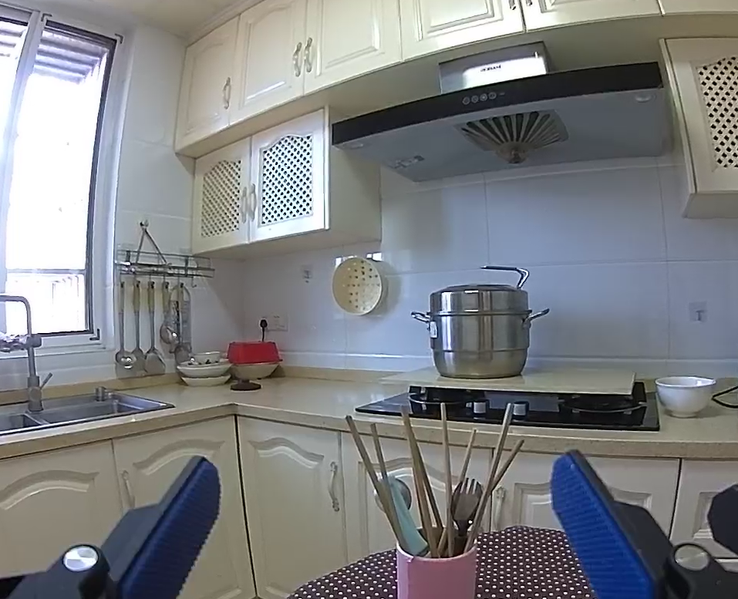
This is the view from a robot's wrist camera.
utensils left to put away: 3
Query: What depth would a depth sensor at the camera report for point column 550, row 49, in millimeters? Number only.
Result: 1121
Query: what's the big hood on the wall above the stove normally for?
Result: sucking up smoke and cooking fumes
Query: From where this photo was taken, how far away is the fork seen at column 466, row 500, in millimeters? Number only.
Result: 431
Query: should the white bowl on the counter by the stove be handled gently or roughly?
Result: gently
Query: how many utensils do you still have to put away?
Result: there are 3 utensils left to put away.
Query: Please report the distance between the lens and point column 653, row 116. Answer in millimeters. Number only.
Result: 969
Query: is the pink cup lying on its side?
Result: no, it's standing upright
